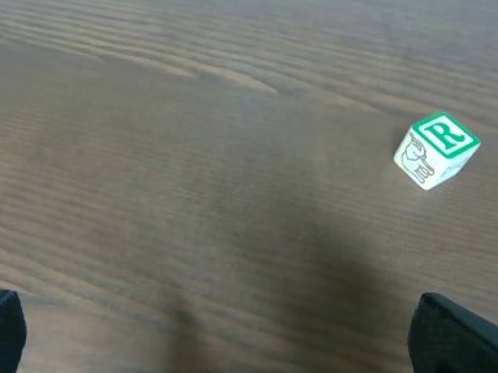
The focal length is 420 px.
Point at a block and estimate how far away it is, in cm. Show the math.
Position in the image: (440, 144)
Edges: (411, 177), (458, 122)
Apparent size = √((458 - 411)² + (177 - 122)²) = 72 px
True size ≈ 4.2 cm
Depth = focal length × true size / apparent size = 420 × 4.2 / 72 = 24.5 cm
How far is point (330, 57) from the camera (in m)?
0.332
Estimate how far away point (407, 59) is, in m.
0.335
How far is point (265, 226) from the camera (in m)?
0.238
